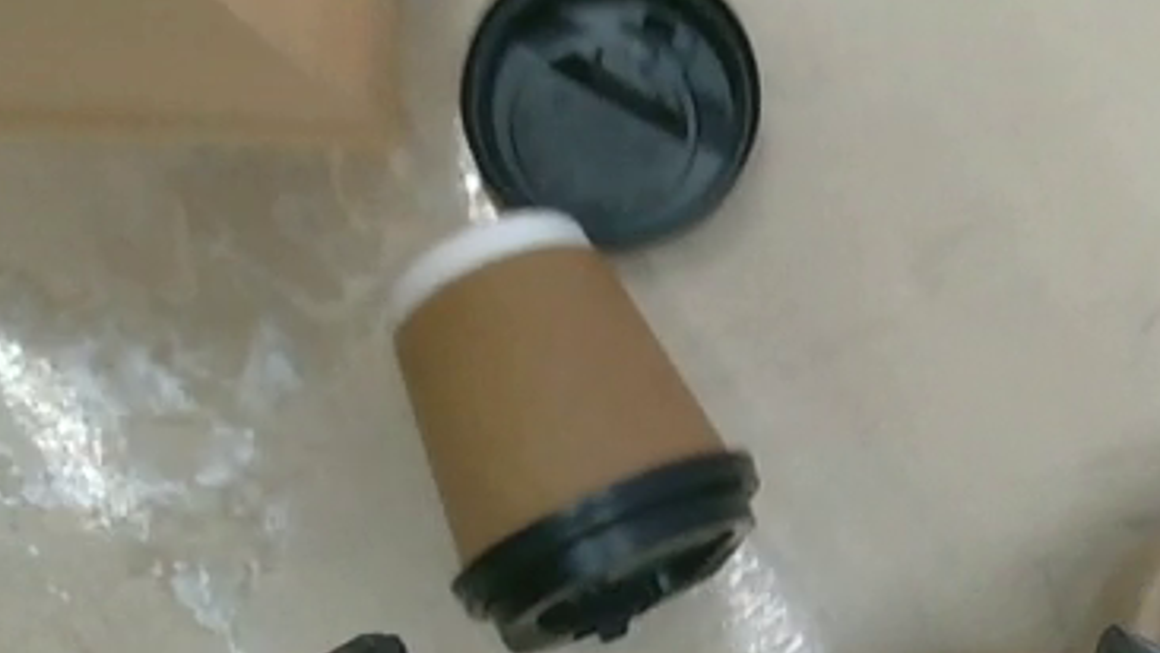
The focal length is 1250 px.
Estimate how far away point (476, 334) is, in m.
0.33
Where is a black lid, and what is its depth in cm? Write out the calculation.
Position in the image: (613, 93)
Edges: (476, 33), (748, 155)
Apparent span = √((748 − 476)² + (155 − 33)²) = 298 px
Actual span ≈ 9.1 cm
Distance from the camera = focal length × actual span ÷ apparent span = 1250 × 9.1 ÷ 298 = 38.2 cm
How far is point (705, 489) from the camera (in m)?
0.32
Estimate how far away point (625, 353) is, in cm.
33.2
